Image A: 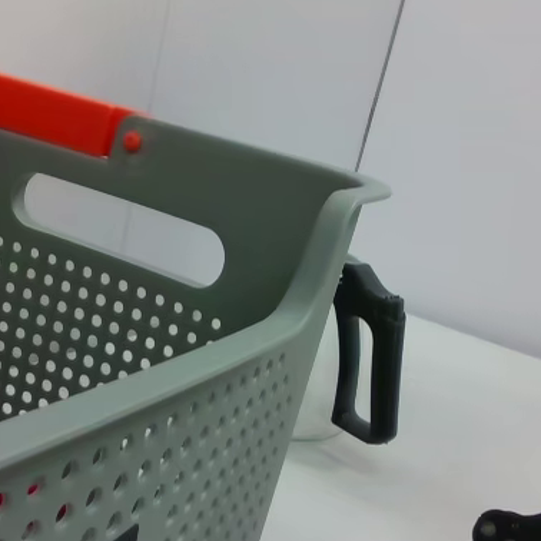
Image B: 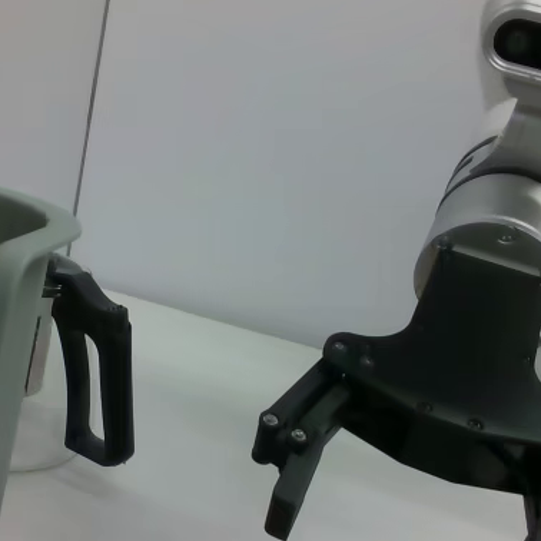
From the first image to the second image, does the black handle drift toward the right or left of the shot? left
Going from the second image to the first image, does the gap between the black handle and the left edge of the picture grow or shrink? grow
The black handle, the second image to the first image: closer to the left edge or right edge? right edge
